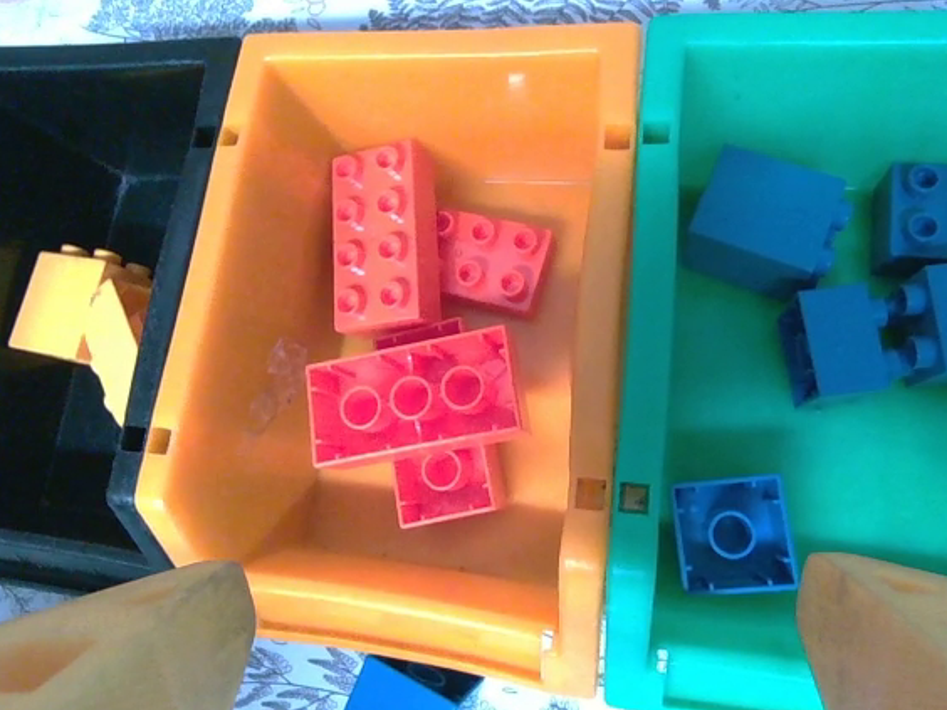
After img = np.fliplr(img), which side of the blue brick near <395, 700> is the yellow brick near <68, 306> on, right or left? Right.
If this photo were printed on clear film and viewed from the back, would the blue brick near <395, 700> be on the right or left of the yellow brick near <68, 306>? Left.
